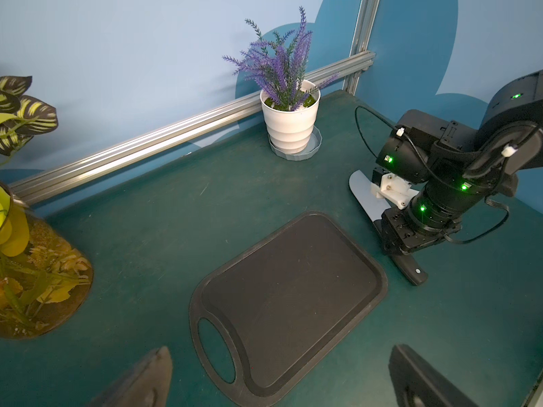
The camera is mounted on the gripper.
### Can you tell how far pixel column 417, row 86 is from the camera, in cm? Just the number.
57

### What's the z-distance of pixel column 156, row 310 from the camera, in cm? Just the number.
35

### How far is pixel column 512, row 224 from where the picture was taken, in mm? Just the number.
424

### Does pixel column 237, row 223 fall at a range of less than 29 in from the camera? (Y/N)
Y

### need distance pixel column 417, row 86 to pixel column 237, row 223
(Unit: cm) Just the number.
55

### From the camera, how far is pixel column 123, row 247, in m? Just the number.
0.41

